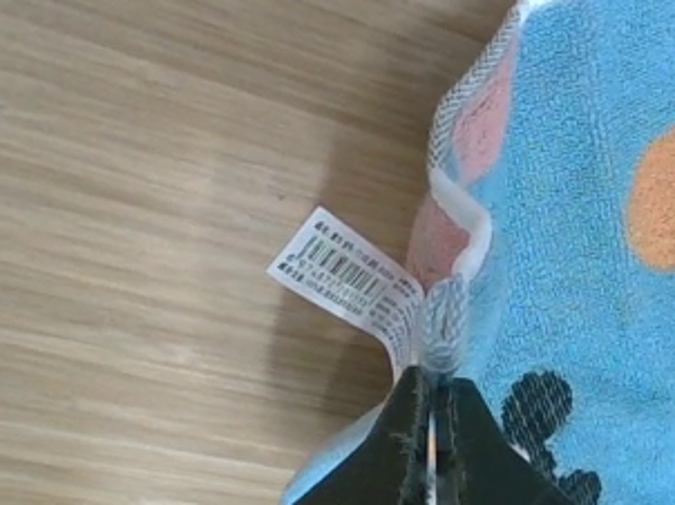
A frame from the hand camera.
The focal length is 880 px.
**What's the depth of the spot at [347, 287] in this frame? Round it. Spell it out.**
Twenty-three centimetres

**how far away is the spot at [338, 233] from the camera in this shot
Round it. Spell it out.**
Twenty-two centimetres

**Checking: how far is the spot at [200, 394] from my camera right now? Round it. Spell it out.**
Twenty-four centimetres

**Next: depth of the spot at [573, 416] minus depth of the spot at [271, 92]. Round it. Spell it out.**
Five centimetres

